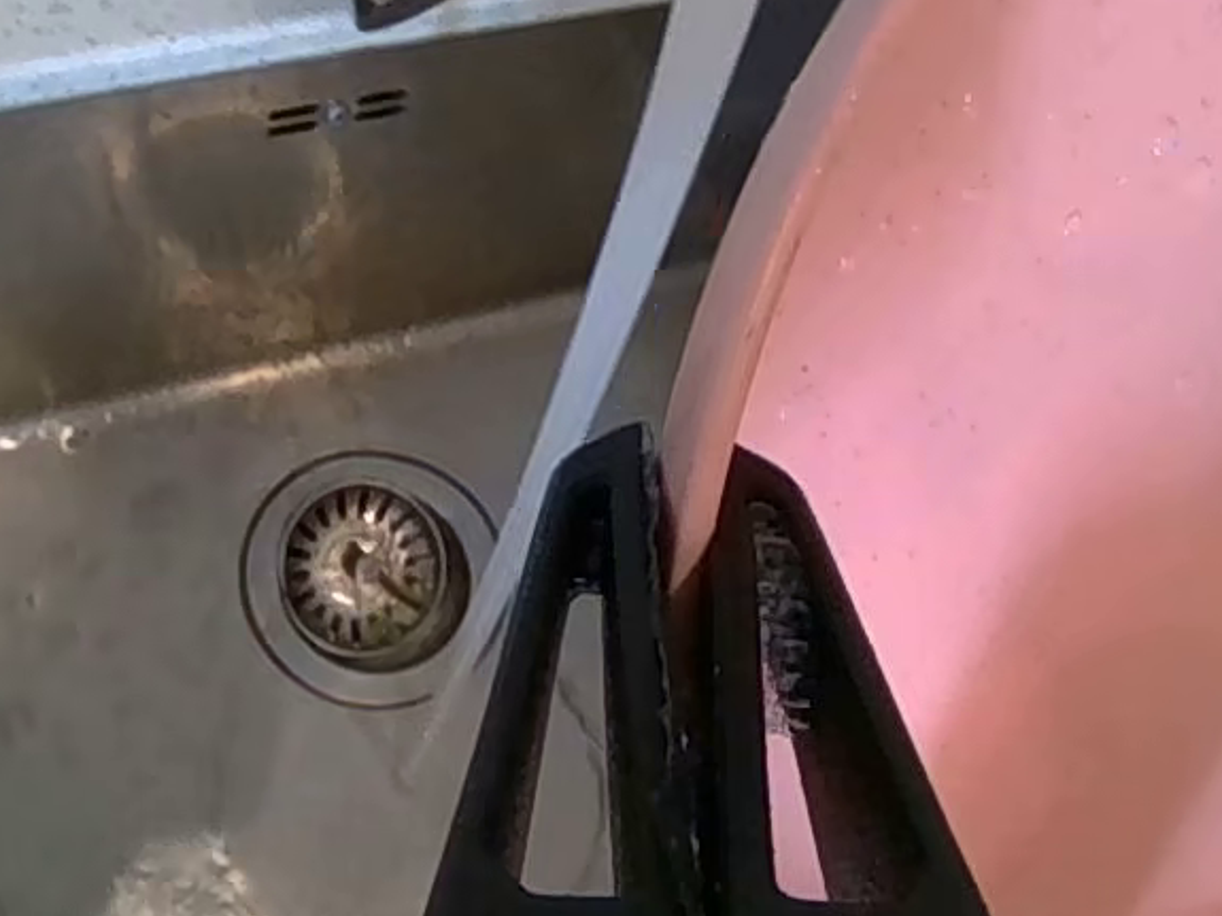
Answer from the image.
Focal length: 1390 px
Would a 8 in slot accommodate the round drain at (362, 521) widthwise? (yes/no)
Yes.
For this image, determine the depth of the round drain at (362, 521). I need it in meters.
0.631 m.
